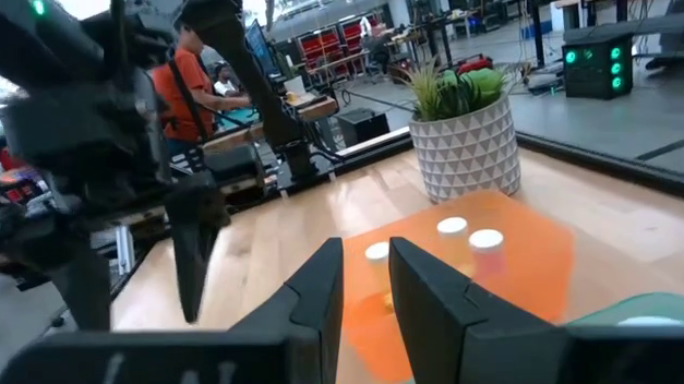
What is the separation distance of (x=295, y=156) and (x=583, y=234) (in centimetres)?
53.4

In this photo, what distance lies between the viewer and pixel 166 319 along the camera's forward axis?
0.464 m

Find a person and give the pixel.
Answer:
[192, 76]

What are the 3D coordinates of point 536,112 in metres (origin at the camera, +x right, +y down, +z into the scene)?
(1.778, -0.724, 3.250)

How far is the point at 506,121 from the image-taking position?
44.3 cm

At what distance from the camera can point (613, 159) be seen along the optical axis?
0.436 metres

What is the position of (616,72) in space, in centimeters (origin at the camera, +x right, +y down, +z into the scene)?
(228.8, -99.4, 294.9)

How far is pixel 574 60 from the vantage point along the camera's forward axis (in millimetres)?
3164

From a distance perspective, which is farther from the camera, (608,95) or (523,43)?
(523,43)

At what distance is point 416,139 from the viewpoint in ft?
1.588

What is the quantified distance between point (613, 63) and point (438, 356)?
3.762 metres

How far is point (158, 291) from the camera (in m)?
0.543

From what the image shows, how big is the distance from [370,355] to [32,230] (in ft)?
0.758

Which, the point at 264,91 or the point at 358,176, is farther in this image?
the point at 358,176

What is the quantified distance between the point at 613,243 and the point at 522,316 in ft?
1.159

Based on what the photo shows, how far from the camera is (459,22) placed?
4.374m

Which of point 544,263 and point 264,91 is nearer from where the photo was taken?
point 544,263

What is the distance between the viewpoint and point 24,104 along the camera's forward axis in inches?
6.98
